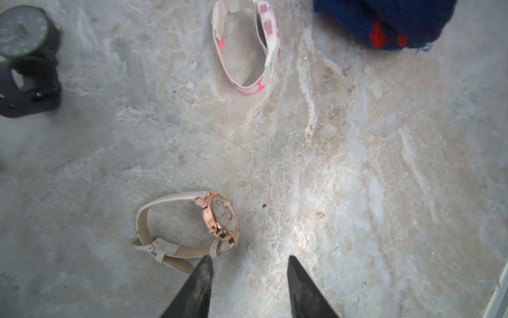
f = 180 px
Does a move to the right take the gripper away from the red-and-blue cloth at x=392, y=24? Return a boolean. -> false
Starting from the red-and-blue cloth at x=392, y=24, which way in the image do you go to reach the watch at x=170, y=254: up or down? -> down
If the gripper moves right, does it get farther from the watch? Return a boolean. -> true
